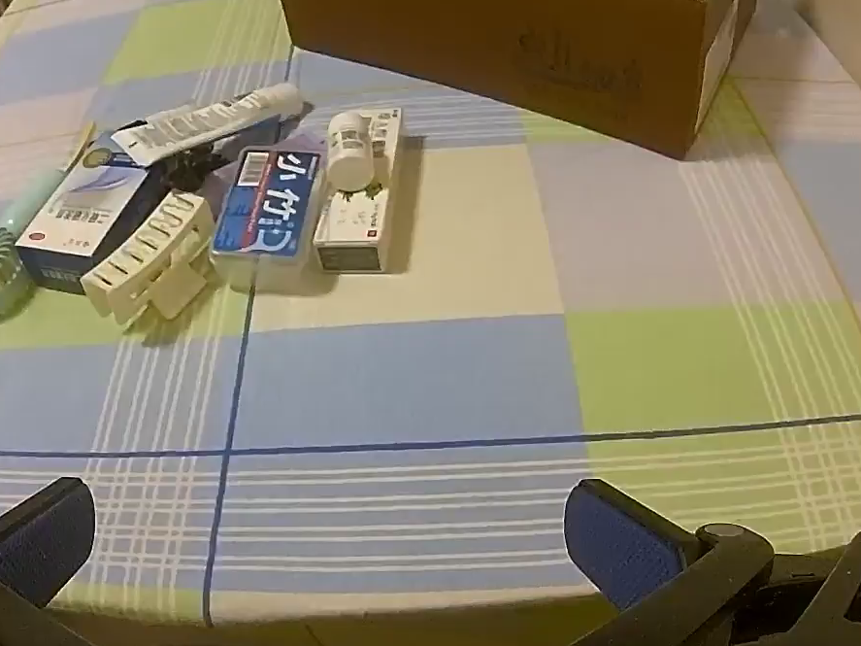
(1) For the white bottle at (351, 151) to have a smaller x coordinate than the white tube, which way must the x-axis increase across the image: right or left?
Solution: left
(2) If this image were displayed normally, would the white tube show up on the left or right half?
Solution: left
(3) If the robot was trying to centre the blue flat pack, did its aim overshoot to the right?
Solution: yes
(4) If someone looks at a mirrored copy of this photo, which side, left or right, should they search for the blue flat pack?
Solution: right
